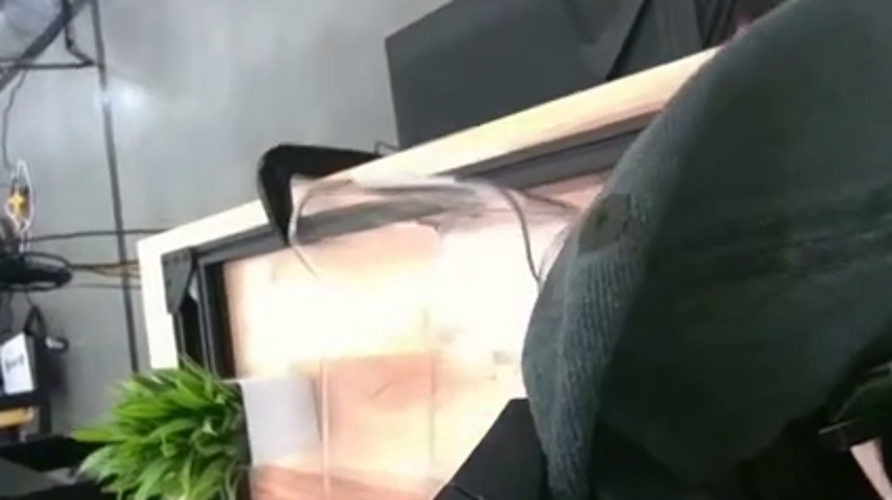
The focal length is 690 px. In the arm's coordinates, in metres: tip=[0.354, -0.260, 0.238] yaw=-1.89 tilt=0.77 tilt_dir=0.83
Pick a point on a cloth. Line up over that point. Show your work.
Cloth: at (832, 225)
Spot straight below the gripper: (887, 322)
Gap right in the image ≈ 0.032 m (measured parallel to the ground, though from here the point appears left of the landing spot)
Gap up in the image ≈ 0.032 m
Image right, in the arm's axes = (cos(yaw), sin(yaw)) = (cos(-1.89), sin(-1.89)) = (-0.314, -0.949)
Image up, in the arm's axes = (-sin(yaw), cos(yaw)) = (0.949, -0.314)
Move = gap right × image right + gap up × image up = 0.032 × (-0.314, -0.949) + 0.032 × (0.949, -0.314) = (0.020, -0.040) m
New position = tip + move = (0.354, -0.260) + (0.020, -0.040) = (0.374, -0.300) m
Length of the move = √(0.020² + (-0.040)²) = 0.045 m
Lined up before moving (within 0.02 m)? 0.045 ≥ 0.02, so no
